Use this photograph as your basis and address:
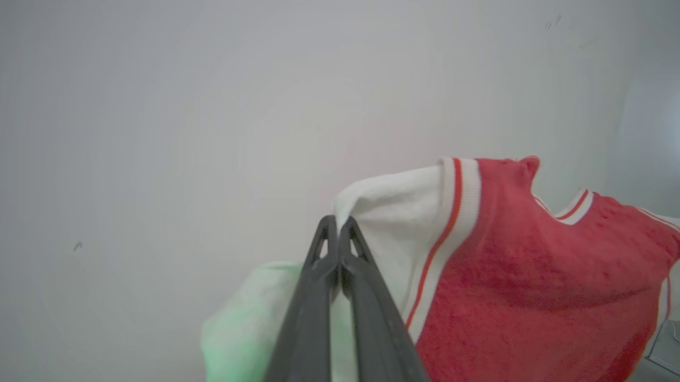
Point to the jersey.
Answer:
(531, 276)

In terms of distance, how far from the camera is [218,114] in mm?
252

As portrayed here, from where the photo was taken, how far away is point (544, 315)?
208 millimetres

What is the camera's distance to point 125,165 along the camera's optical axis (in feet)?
0.779

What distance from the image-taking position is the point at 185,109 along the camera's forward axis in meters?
0.249

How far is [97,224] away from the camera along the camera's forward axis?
0.231 meters

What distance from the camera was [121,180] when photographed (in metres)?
0.237

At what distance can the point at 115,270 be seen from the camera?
236 mm

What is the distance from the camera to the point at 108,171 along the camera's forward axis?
23.6cm

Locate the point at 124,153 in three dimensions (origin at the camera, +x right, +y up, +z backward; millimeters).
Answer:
(-197, 28, -237)
